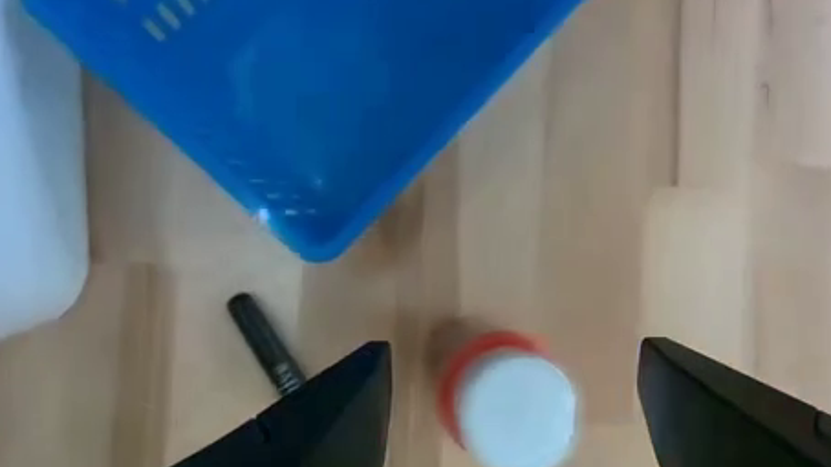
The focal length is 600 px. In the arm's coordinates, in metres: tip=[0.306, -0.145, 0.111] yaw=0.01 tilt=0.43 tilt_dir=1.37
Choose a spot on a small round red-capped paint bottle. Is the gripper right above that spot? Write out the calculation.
Small round red-capped paint bottle: pixel (506, 401)
Spot straight below the gripper: (510, 361)
Gap right in the image ≈ -0.001 m
Gap up in the image ≈ -0.008 m
Image right, in the arm's axes = (cos(yaw), sin(yaw)) = (cos(0.01), sin(0.01)) = (1.000, 0.010)
Image up, in the arm's axes = (-sin(yaw), cos(yaw)) = (-0.010, 1.000)
Move = gap right · image right + gap up · image up = -0.001 · (1.000, 0.010) + (-0.008) · (-0.010, 1.000) = (-0.001, -0.008) m
Target = tip + move = (0.306, -0.145) + (-0.001, -0.008) = (0.305, -0.153) m
Distance to move = √((-0.001)² + (-0.008)²) = 0.008 m
Lined up (within 0.02 m)? 0.008 < 0.02, so yes
